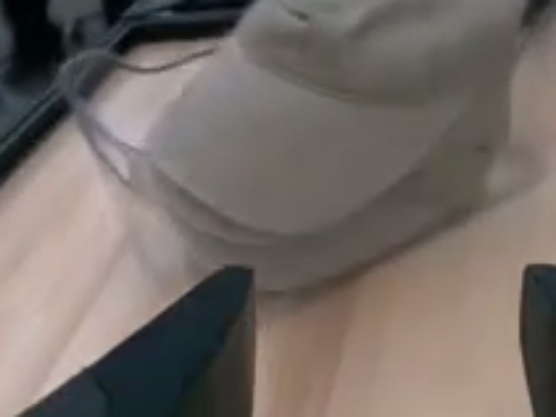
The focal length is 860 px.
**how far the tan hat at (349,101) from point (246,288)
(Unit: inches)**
13.0

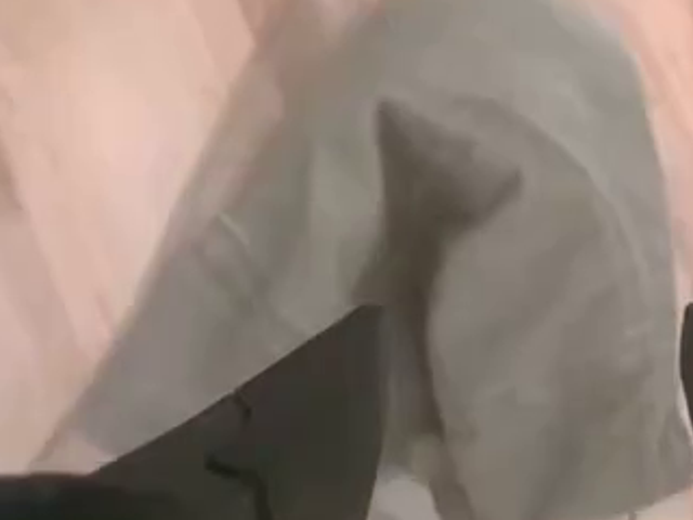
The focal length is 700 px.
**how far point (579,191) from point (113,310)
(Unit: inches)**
7.9

